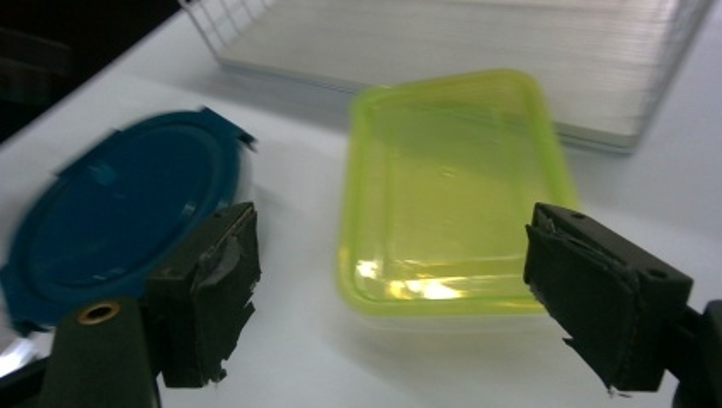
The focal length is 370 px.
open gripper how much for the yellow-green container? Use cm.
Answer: ~11.2cm
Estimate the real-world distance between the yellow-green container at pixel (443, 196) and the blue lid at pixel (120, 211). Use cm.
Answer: ~18.4cm
